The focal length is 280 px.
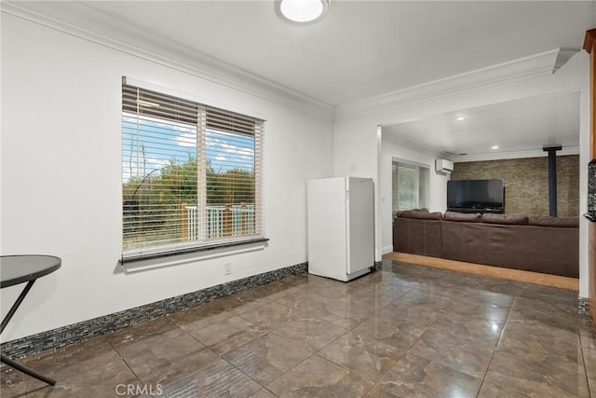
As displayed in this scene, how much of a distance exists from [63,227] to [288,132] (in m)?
2.60

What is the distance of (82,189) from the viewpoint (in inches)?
84.6

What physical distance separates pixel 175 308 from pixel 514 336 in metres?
2.88

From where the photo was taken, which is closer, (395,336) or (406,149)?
(395,336)

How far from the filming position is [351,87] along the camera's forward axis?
3602 millimetres

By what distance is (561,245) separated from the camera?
3.81 m

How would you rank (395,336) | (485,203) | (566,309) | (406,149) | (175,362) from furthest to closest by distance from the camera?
(485,203)
(406,149)
(566,309)
(395,336)
(175,362)

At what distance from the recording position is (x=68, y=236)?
2.08 meters

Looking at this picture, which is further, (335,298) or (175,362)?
(335,298)

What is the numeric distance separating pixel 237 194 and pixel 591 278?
3406 millimetres

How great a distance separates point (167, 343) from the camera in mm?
2076

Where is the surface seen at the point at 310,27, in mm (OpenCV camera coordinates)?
(104, -1414, 2307)

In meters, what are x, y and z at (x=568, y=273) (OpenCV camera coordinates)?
(3.65, 1.01, 3.78)

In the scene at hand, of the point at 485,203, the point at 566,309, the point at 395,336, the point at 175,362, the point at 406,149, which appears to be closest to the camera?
the point at 175,362

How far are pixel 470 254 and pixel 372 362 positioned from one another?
3.57 meters

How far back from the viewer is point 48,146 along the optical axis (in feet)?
6.58

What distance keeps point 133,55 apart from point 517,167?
362 inches

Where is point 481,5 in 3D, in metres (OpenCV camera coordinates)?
(1.35, -1.42, 2.05)

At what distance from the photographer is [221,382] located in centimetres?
165

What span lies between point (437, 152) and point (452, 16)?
5961 millimetres

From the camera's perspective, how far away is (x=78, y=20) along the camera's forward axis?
2.09m

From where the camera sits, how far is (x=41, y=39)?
1.99 metres

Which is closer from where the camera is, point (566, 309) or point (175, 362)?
point (175, 362)
